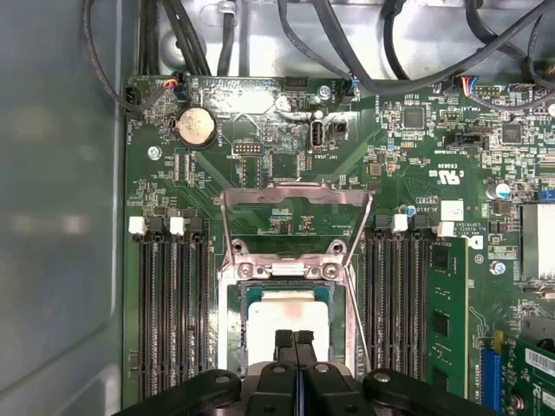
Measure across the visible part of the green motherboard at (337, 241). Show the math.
Actual size ≈ 22.4 cm
Edges: (125, 241), (520, 241)
Size in the image = 520 - 125 = 395 px
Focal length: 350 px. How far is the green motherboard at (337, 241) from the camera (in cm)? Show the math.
Depth = focal length × actual size / size in the image = 350 × 22.4 / 395 = 19.8 cm
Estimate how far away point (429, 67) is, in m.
0.21
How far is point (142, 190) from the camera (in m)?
0.19
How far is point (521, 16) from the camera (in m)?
0.21
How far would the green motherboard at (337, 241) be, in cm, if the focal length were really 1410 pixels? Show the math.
Depth = focal length × actual size / size in the image = 1410 × 22.4 / 395 = 80.0 cm
